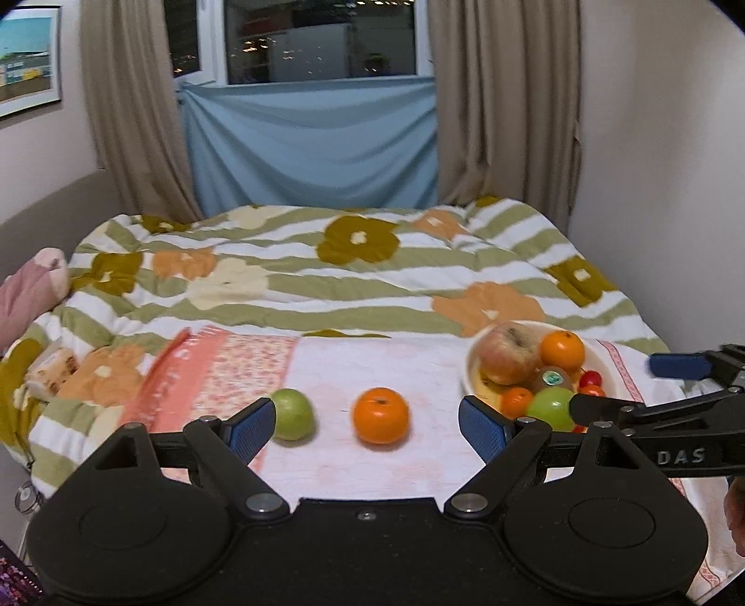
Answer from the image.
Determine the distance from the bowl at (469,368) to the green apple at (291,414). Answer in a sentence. The distance separating the bowl and the green apple is roughly 0.200 metres.
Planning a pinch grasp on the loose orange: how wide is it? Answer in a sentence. From the image, the width of the loose orange is estimated at 0.058 metres.
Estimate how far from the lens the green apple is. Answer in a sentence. The distance from the camera to the green apple is 0.321 metres.
